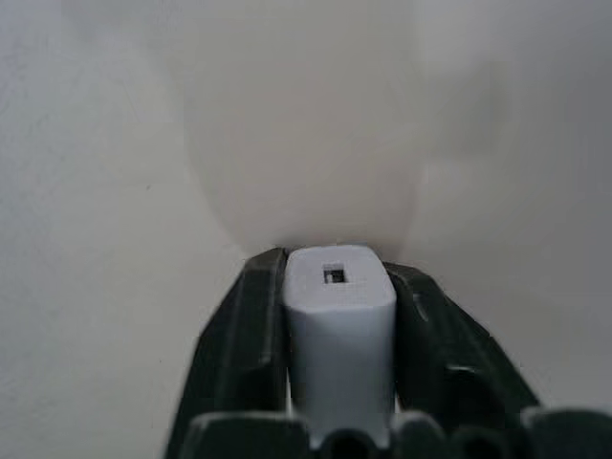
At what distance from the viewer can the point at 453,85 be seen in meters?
0.090

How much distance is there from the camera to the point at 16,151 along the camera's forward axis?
9.5 centimetres

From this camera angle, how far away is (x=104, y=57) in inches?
3.50

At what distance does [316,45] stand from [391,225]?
0.049 metres

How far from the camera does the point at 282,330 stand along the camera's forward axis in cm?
7.4

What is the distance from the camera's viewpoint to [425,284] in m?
0.077

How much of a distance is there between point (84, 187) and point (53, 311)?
0.041 meters

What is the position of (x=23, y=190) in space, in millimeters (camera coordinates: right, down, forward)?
(-73, -10, 98)

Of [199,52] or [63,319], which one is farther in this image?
[63,319]

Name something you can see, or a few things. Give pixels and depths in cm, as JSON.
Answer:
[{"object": "charger", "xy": [338, 331], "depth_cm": 7.3}]

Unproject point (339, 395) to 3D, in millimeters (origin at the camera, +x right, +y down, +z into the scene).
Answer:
(8, 34, 77)

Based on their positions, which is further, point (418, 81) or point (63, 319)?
point (63, 319)

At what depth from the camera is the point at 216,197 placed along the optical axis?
0.099 metres

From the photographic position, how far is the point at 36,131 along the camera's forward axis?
0.308 feet

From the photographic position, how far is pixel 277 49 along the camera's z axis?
0.288 ft

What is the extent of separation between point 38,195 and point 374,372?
0.312 feet

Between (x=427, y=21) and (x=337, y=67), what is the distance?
2.3 centimetres
